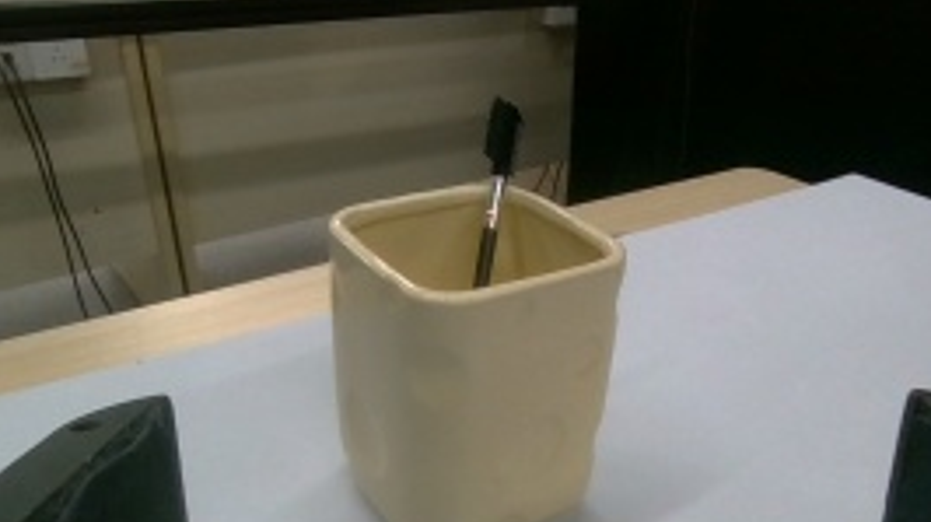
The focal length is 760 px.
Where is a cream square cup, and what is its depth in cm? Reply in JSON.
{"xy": [470, 366], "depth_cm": 22.3}
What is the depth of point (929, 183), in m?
1.112
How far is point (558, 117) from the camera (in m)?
1.928
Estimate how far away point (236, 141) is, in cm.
144.9
